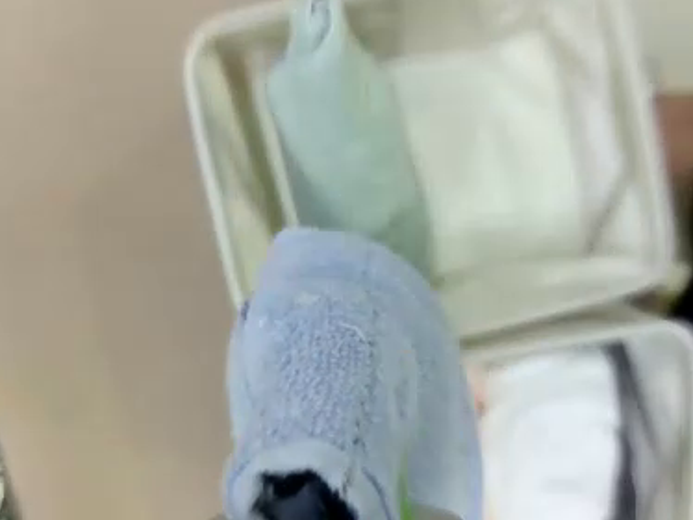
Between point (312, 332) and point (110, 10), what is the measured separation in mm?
480

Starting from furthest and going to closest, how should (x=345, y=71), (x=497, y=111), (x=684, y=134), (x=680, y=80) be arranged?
(x=680, y=80), (x=684, y=134), (x=497, y=111), (x=345, y=71)

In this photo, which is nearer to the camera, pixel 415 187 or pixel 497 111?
pixel 415 187

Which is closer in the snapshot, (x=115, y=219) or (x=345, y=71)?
(x=345, y=71)

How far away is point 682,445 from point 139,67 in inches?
20.25

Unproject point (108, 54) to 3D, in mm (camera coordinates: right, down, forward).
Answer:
(-197, -171, 516)

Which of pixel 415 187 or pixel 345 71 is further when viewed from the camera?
pixel 415 187

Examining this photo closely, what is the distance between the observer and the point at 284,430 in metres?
0.103

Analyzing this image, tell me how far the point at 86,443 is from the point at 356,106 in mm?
384

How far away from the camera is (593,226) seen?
19.85 inches

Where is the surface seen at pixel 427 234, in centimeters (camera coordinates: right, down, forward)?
(6.0, -1.9, 49.8)

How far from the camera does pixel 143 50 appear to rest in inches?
20.29

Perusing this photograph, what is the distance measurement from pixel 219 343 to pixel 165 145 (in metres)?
0.166

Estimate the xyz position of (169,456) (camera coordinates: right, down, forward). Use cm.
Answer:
(-15.2, 16.8, 54.7)

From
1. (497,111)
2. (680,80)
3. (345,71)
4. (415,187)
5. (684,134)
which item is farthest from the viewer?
(680,80)

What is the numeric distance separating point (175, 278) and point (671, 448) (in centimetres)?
41.3

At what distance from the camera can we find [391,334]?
14.8cm

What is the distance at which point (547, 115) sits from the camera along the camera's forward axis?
510 mm

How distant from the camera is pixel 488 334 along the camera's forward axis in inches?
16.20

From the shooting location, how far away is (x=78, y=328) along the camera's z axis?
0.538 m

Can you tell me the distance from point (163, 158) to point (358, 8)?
21.0cm

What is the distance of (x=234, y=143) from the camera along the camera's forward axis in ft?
1.373

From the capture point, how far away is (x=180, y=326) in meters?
0.536
